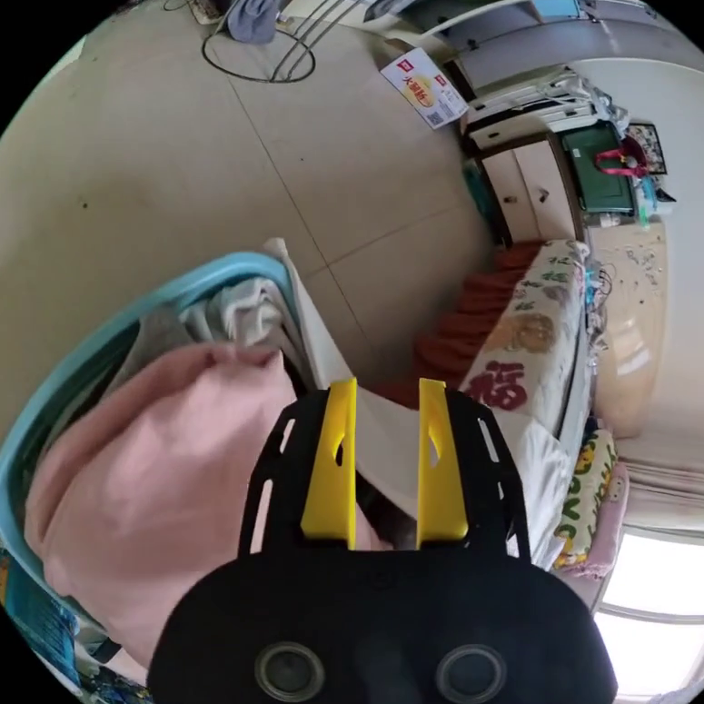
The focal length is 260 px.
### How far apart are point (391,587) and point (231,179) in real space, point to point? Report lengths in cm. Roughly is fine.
60 cm

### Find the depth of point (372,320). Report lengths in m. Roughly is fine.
0.65 m

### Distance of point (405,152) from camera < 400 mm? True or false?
False

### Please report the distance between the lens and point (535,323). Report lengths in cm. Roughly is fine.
54 cm

